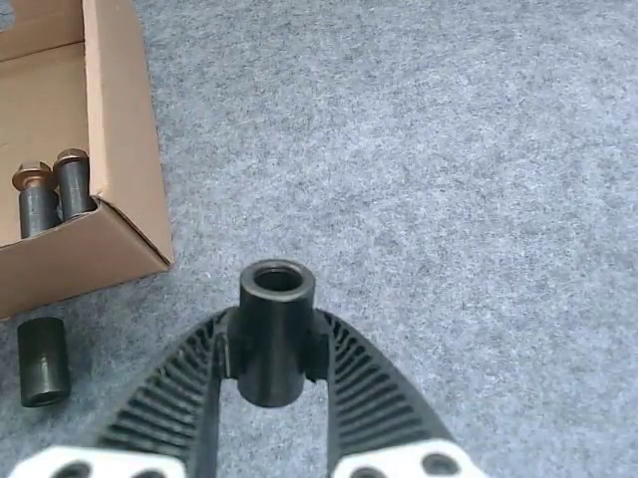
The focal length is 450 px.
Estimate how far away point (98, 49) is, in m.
0.19
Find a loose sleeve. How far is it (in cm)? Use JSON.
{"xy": [43, 359], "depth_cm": 19.4}
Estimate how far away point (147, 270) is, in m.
0.21
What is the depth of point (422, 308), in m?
0.20
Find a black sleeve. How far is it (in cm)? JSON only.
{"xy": [274, 330], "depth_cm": 11.1}
